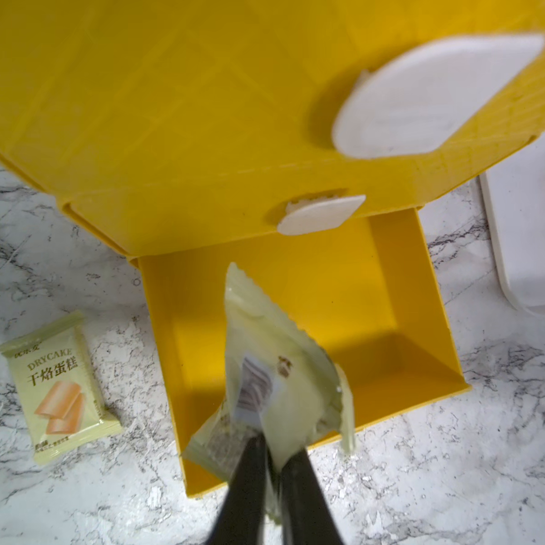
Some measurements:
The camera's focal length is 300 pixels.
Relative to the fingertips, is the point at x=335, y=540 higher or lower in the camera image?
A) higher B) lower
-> B
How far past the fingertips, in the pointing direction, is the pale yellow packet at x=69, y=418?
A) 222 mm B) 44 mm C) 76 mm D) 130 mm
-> C
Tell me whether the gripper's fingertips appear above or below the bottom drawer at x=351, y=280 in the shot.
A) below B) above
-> A
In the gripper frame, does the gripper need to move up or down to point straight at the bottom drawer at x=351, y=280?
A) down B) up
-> A
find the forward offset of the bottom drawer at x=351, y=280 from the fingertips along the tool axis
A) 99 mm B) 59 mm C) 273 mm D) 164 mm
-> D
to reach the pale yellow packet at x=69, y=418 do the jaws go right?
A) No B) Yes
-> A
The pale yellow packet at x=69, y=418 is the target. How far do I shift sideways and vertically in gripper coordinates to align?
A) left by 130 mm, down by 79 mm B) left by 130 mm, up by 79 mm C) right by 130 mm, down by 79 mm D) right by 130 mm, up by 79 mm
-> A
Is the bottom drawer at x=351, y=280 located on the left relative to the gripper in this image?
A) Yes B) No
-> B
